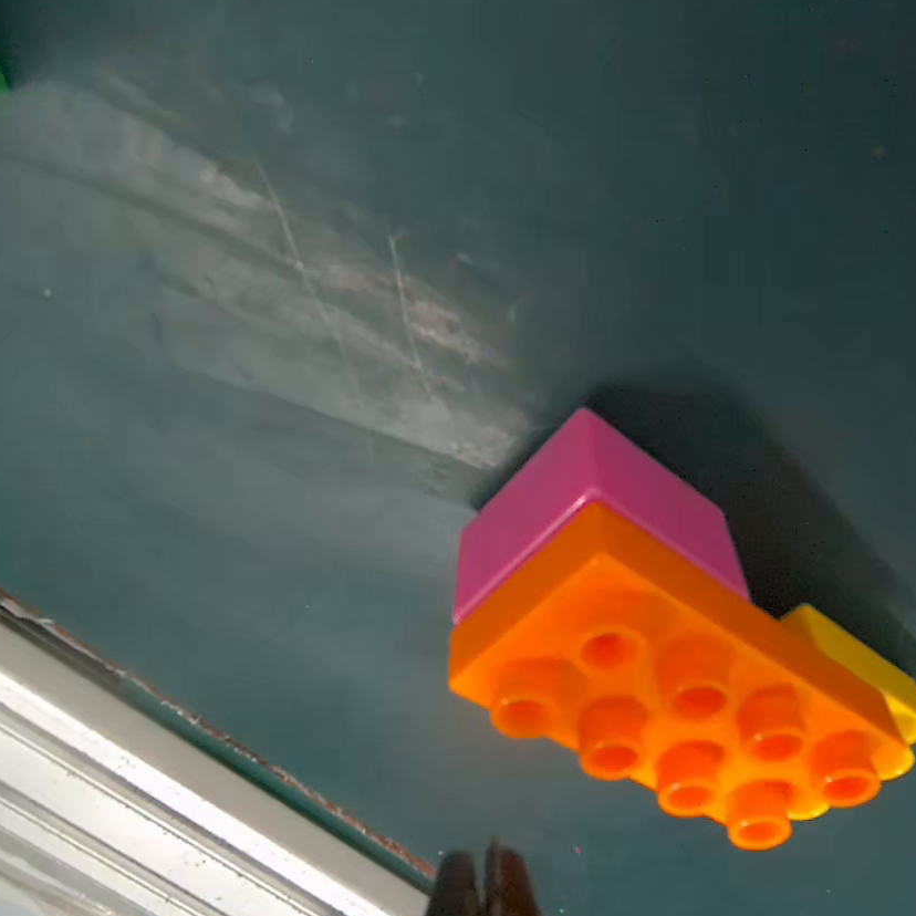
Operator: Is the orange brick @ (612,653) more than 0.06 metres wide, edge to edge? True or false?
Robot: False
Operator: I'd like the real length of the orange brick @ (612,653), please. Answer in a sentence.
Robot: It's about 0.060 metres long.
